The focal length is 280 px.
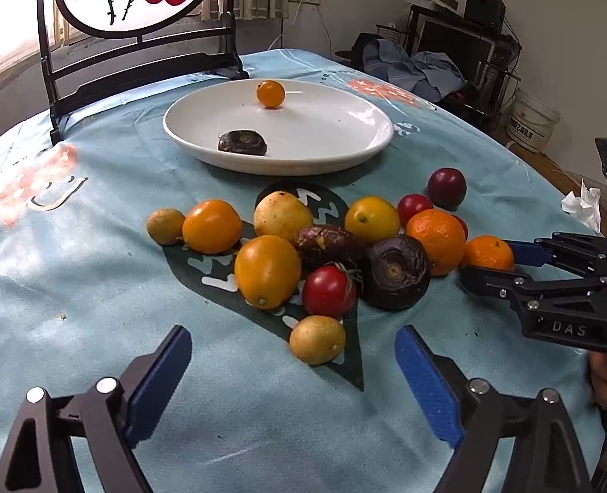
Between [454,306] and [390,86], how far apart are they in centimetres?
50.0

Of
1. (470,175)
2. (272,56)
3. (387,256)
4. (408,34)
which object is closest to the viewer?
(387,256)

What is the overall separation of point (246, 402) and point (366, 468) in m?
0.069

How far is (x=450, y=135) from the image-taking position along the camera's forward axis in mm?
359

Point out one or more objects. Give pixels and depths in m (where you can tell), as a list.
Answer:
- small yellow-green fruit [318,340]: 0.130 m
- white plate [329,151]
- orange cherry tomato [271,94]: 0.334 m
- dark wrinkled fruit [243,143]: 0.230 m

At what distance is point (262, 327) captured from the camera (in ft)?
0.501

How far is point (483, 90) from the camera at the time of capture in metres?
1.007

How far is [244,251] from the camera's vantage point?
5.95 inches

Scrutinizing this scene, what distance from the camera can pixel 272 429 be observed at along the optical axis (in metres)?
0.114

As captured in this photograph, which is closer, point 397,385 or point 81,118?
point 397,385

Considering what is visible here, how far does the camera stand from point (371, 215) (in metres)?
0.179

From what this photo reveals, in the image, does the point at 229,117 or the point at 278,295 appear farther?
the point at 229,117

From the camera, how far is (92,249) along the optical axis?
169mm

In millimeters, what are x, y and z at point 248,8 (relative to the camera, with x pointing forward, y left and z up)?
(713, 181, 835)

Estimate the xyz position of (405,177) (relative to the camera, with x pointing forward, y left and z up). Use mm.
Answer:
(275, -107, 71)

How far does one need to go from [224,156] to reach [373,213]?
4.65 inches

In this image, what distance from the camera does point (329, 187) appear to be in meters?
0.245

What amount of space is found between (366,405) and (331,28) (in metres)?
1.520
